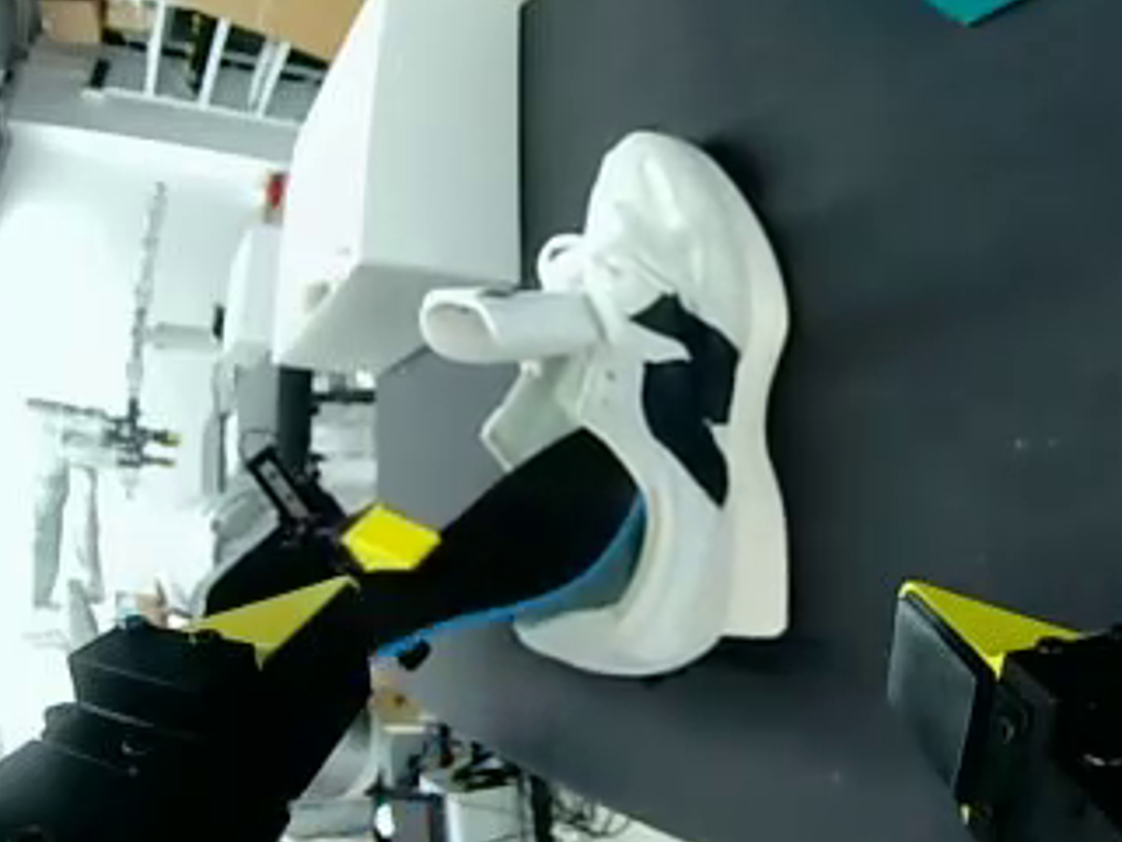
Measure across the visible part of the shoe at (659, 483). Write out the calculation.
True size ~ 21.3 cm
Opposite edges: (581, 231), (709, 645)
Size in the image = sqrt((709 - 581)**2 + (645 - 231)**2) = 433 px
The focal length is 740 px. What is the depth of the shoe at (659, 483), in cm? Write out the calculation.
Depth = focal length * true size / size in the image = 740 * 21.3 / 433 = 36.4 cm
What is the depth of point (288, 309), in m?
0.797
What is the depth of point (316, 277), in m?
0.759
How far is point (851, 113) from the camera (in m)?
0.349
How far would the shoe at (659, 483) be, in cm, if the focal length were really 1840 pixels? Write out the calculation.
Depth = focal length * true size / size in the image = 1840 * 21.3 / 433 = 90.5 cm
